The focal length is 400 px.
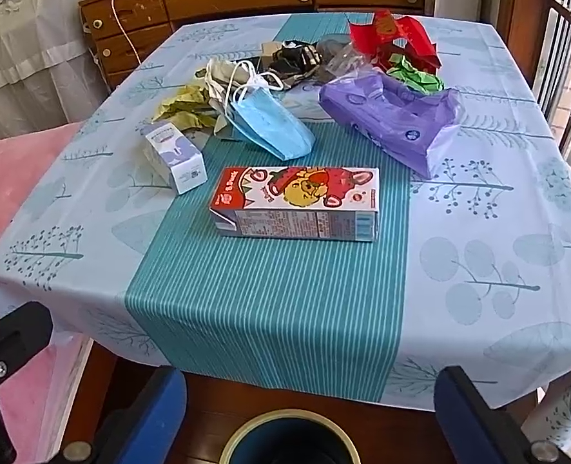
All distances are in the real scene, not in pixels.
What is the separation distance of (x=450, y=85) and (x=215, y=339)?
0.43 meters

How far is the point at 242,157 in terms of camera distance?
415 mm

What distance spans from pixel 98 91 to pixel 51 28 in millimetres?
362

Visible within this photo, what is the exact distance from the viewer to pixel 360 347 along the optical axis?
0.903 feet

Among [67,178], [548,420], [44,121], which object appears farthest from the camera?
[44,121]

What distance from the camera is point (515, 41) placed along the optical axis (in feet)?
2.48

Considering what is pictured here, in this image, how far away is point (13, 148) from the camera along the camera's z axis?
0.83 meters

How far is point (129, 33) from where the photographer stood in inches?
47.12

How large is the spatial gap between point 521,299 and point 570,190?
6.29 inches

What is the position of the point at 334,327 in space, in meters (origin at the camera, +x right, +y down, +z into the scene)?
(0.035, 0.068, 0.276)

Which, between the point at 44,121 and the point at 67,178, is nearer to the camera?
the point at 67,178

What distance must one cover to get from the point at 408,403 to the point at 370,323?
13.4 cm

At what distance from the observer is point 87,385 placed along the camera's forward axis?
70.9cm

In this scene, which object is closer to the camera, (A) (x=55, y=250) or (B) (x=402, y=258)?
(B) (x=402, y=258)

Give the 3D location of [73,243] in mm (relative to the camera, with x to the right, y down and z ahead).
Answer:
(-222, 9, 372)

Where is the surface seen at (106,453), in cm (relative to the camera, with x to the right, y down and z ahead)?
(-4.2, 4.9, 7.3)

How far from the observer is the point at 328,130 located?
428 mm

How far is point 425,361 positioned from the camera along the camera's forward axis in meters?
0.27

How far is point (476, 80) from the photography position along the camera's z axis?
47.8cm

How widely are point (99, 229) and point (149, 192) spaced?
2.60 inches

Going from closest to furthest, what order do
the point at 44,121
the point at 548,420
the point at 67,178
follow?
the point at 548,420 → the point at 67,178 → the point at 44,121

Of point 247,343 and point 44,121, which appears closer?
point 247,343

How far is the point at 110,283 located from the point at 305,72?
1.104 ft
